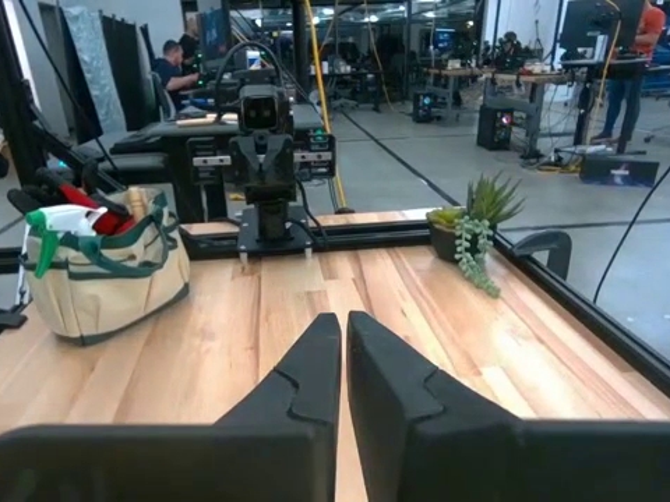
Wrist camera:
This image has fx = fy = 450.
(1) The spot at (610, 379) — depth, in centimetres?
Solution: 47.1 centimetres
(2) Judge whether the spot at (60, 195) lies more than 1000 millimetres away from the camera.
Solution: no
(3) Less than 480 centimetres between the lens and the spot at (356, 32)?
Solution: no
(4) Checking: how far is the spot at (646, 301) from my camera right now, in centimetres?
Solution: 229.1 centimetres
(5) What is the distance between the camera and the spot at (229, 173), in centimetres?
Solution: 55.6 centimetres
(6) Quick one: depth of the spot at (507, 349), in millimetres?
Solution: 517 millimetres
